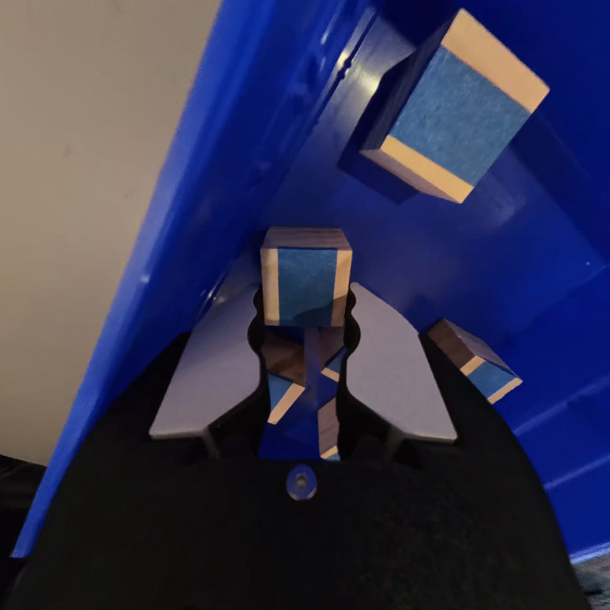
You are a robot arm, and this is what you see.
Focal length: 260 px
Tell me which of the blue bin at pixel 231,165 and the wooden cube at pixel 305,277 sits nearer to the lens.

The blue bin

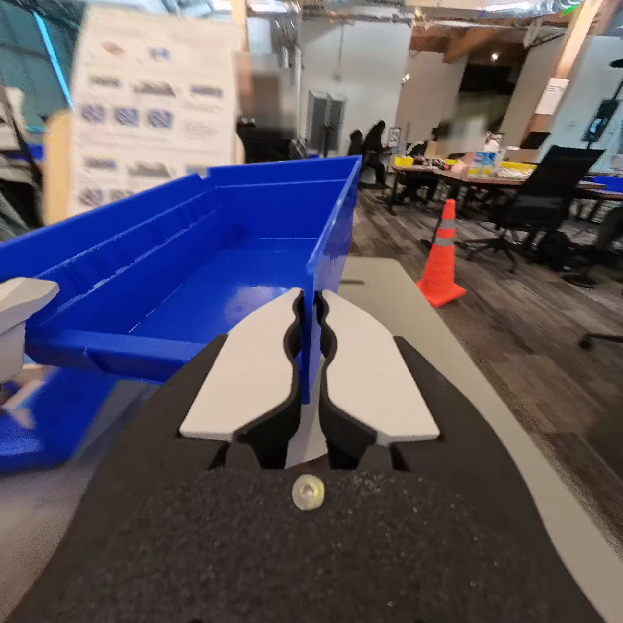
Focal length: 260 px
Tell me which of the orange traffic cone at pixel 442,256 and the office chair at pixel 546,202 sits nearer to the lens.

The orange traffic cone

